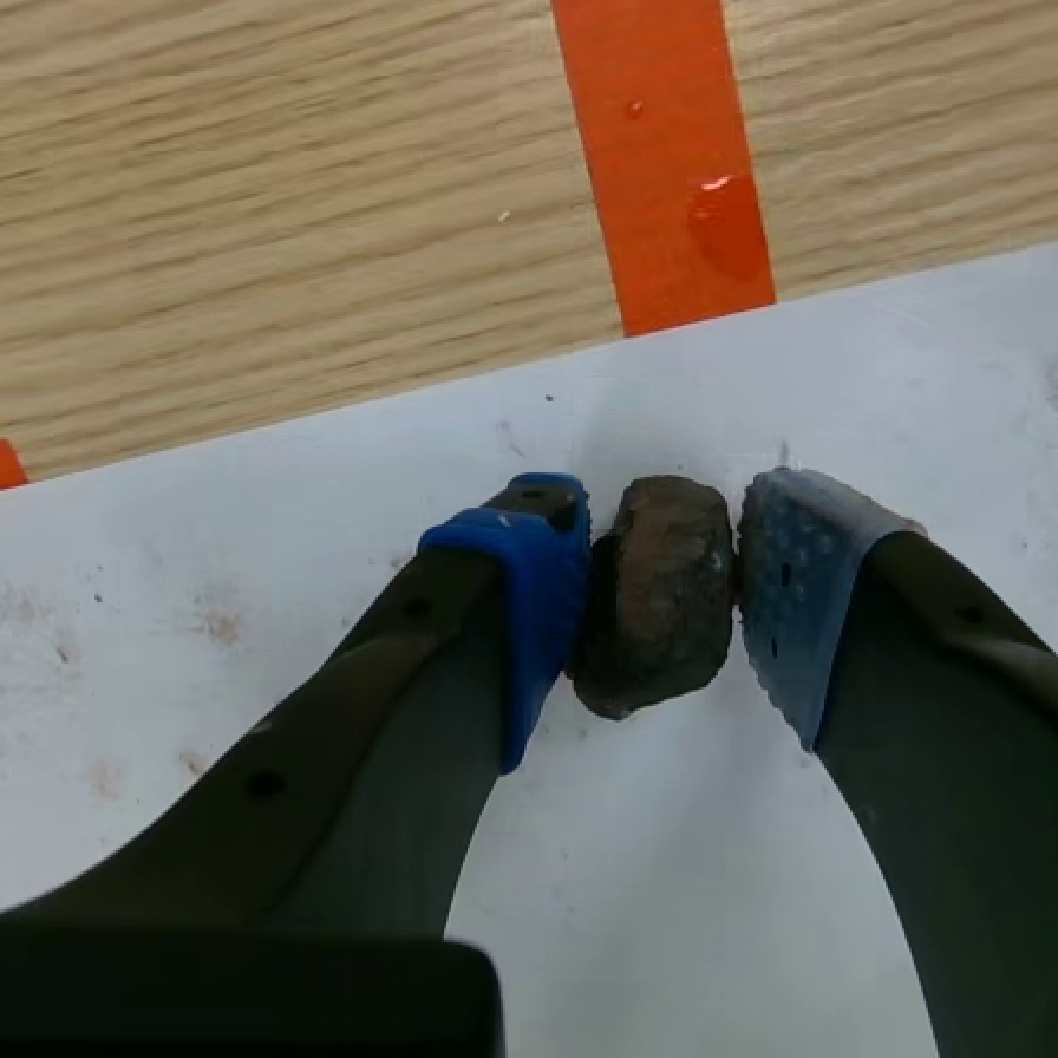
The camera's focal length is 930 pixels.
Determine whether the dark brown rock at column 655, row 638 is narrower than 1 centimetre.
no
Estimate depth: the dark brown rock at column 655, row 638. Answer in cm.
13.1
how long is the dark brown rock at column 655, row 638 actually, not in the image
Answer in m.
0.034
